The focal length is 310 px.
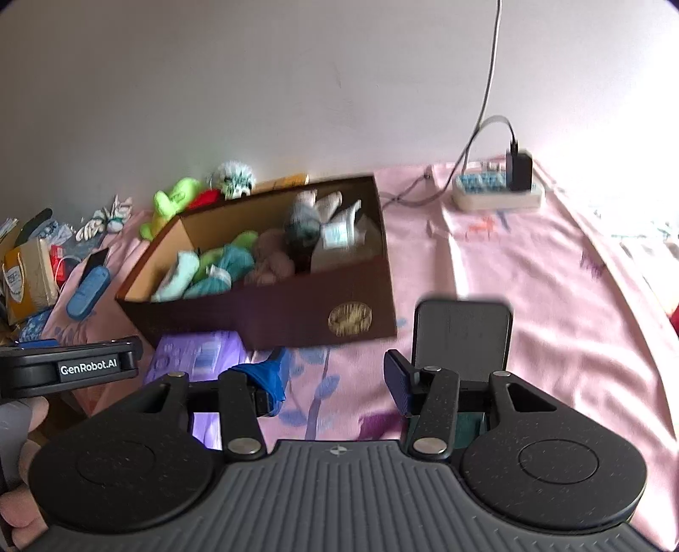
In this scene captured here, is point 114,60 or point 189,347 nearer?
point 189,347

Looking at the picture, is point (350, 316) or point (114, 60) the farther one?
point (114, 60)

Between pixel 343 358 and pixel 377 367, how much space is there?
0.038 metres

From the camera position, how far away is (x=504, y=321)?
189mm

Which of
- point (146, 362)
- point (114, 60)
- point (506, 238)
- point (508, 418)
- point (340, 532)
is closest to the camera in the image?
point (340, 532)

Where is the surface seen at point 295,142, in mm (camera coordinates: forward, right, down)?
(663, -99, -300)

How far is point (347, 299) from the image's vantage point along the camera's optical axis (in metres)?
0.287

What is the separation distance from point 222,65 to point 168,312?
22.19 inches

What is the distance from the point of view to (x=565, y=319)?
29.3 cm

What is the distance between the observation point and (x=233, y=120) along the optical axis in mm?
633

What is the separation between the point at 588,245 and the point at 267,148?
2.191ft

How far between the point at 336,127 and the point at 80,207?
896 millimetres

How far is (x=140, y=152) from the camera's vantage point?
2.227 feet

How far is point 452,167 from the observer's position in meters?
0.638

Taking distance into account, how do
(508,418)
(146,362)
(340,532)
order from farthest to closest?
(146,362), (508,418), (340,532)

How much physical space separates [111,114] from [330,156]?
2.038 ft

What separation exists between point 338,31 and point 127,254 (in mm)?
668

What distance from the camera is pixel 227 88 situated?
583mm

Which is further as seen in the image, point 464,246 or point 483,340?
point 464,246

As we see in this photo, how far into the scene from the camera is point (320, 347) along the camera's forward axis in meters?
0.336

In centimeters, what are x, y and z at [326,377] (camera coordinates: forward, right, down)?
(30.9, -1.4, 10.2)

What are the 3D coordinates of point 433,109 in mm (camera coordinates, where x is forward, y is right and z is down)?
(587, 199, -356)

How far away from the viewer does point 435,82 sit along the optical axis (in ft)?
1.799
